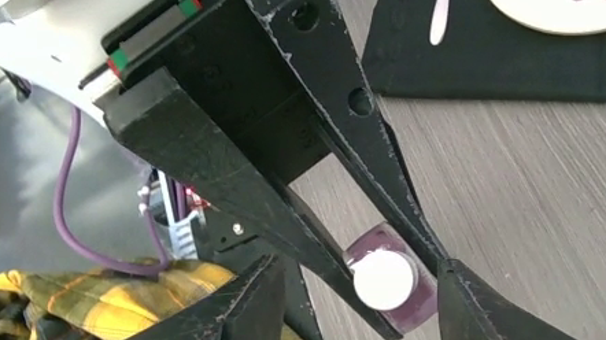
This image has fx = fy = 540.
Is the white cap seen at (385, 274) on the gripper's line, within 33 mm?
Yes
